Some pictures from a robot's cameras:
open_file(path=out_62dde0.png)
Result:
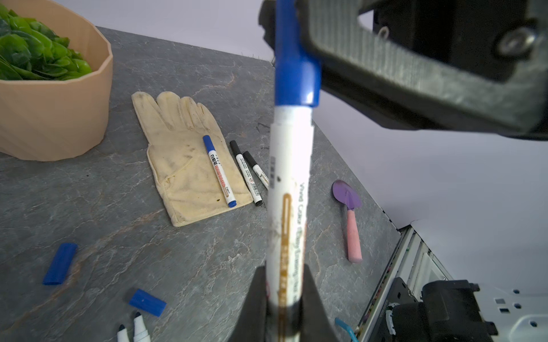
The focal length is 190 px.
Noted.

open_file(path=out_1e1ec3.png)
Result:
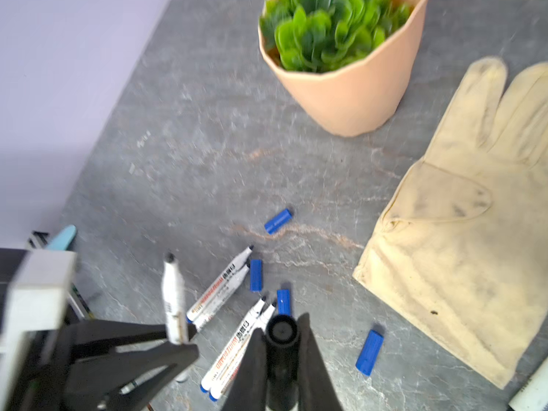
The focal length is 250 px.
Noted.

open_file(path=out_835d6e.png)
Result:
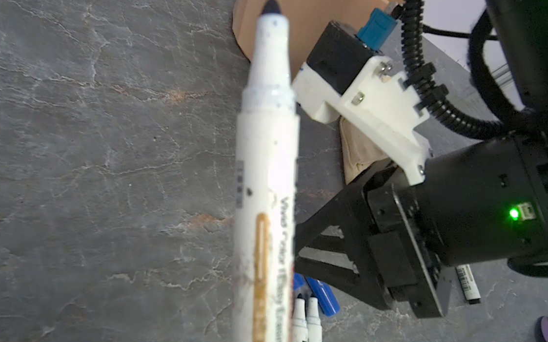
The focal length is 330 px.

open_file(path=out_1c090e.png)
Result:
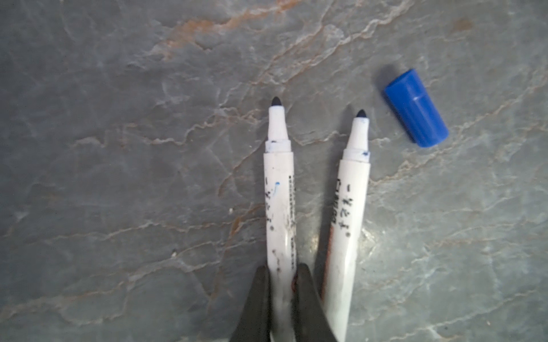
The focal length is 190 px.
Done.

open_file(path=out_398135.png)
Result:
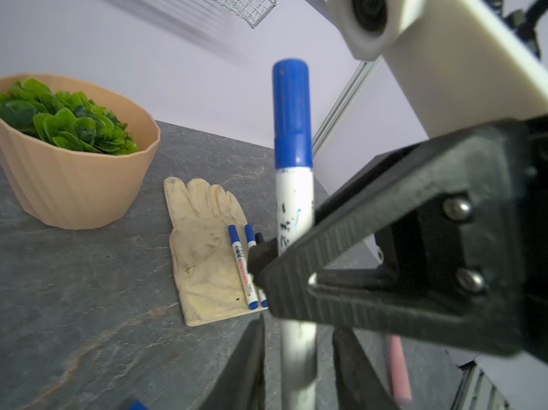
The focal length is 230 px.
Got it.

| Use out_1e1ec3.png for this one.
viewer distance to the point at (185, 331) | 192 millimeters |
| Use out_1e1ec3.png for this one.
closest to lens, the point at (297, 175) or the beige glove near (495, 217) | the beige glove near (495, 217) |
